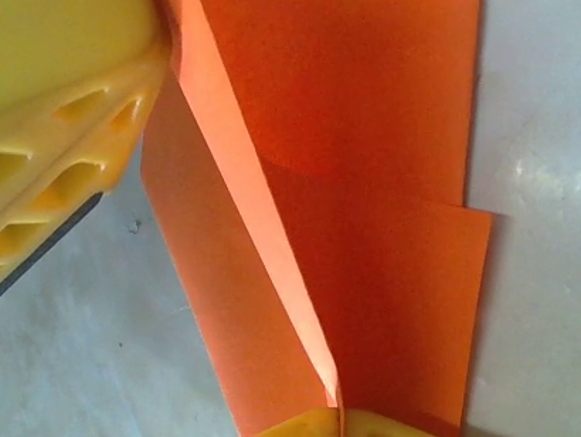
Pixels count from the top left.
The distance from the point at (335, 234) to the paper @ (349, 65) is 2.7 centimeters.
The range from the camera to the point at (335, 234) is 9.0 centimeters.
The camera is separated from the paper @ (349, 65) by 8.8 centimeters.
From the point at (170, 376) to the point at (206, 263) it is 3.4 centimeters.
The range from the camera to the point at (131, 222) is 15.7 centimeters.
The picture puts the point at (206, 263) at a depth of 12.8 centimeters.
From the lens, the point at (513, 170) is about 7.7 centimeters away.
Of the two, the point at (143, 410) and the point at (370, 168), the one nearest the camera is the point at (370, 168).
